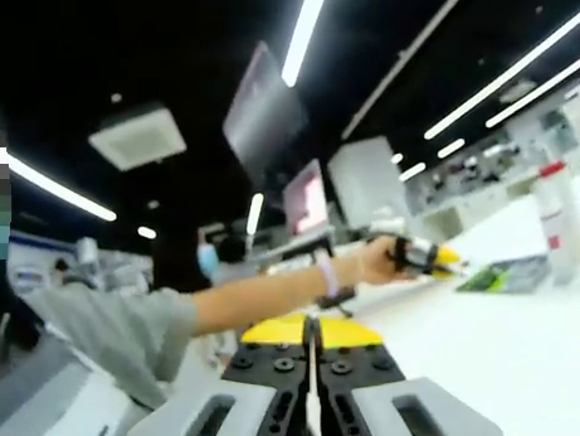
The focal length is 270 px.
camera-to-spot at pixel (458, 40) distance - 2.41 m
sensor-to-spot at pixel (374, 164) distance - 4.82 m
camera-to-spot at pixel (243, 395) distance - 0.06 m
the spot at pixel (467, 222) distance from viewpoint - 2.66 m
the spot at pixel (394, 48) range from camera - 2.68 m
true distance the spot at pixel (467, 222) to the spot at pixel (394, 48) - 2.35 m
